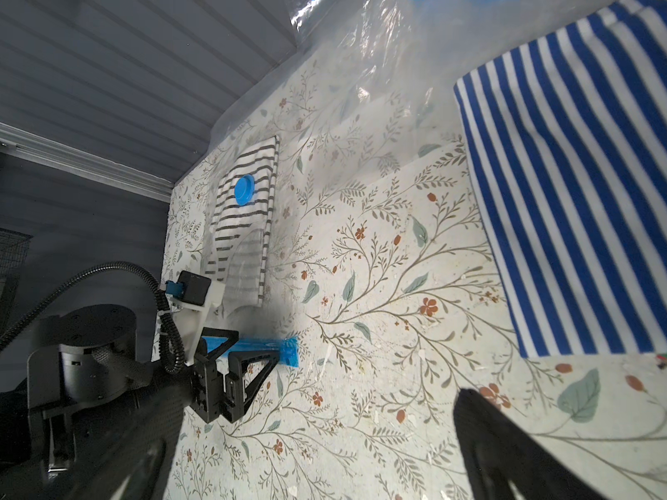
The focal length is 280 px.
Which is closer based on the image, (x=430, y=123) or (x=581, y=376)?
(x=581, y=376)

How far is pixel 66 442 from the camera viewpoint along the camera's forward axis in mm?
212

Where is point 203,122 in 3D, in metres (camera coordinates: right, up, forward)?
(-0.296, 0.269, 0.618)

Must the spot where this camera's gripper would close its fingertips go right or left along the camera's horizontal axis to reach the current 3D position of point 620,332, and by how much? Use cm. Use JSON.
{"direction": "right", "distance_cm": 13.7}

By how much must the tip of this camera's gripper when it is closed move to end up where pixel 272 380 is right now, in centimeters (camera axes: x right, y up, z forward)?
(-7.9, -11.3, 27.7)

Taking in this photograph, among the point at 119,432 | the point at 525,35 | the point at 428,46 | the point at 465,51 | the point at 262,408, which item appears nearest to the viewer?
the point at 119,432

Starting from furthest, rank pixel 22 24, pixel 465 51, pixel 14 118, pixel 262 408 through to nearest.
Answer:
pixel 14 118, pixel 22 24, pixel 262 408, pixel 465 51

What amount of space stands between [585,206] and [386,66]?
27.4 centimetres

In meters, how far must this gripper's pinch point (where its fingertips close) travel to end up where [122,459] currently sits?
0.056

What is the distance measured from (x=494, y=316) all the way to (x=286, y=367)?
248 millimetres

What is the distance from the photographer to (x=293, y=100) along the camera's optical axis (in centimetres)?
45.9

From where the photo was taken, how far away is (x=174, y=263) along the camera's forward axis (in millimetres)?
679

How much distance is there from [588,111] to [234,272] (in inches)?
17.72

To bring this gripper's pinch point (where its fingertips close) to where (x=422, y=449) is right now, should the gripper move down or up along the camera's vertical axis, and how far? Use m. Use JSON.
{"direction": "down", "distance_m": 0.106}

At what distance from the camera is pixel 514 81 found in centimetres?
18.3

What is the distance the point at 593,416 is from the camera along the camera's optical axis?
0.595 feet

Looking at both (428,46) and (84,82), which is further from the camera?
(84,82)

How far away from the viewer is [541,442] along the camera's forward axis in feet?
0.636

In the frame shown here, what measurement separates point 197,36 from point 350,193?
14.77 inches

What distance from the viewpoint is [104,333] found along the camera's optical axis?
0.721 feet

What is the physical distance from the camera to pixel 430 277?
26.1cm

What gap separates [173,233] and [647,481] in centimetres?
82.1

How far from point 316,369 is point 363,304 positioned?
0.096 meters

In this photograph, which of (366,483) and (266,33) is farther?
(266,33)

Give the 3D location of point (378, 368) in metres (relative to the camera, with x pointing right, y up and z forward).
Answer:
(0.043, -0.108, 0.279)

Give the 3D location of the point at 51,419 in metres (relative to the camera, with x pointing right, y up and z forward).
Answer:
(-0.217, -0.122, 0.206)

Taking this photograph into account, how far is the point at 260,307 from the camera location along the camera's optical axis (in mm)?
419
